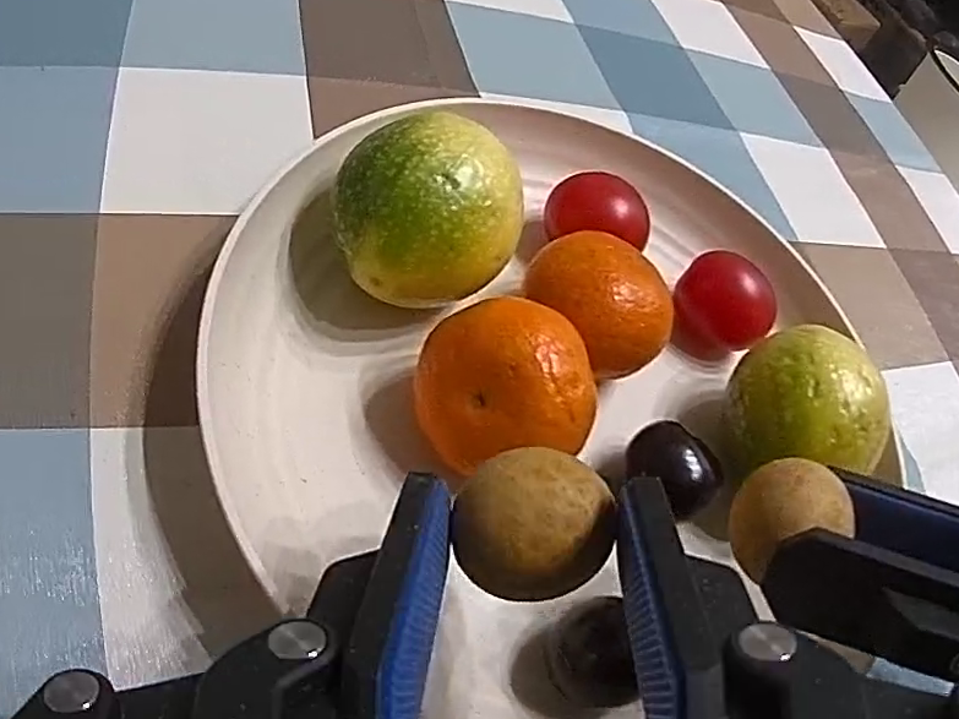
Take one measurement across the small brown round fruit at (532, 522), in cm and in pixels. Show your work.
Real size ≈ 2.6 cm
Opposite edges: (532, 447), (532, 600)
Apparent size = 600 - 447 = 153 px
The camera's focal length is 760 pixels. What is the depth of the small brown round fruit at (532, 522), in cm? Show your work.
Distance from the camera = focal length * real size / apparent size = 760 * 2.6 / 153 = 12.9 cm
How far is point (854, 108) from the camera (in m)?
0.422
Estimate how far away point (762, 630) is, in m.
0.081
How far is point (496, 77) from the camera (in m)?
0.285
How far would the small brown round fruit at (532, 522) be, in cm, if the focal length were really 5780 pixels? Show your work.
Distance from the camera = focal length * real size / apparent size = 5780 * 2.6 / 153 = 98.2 cm
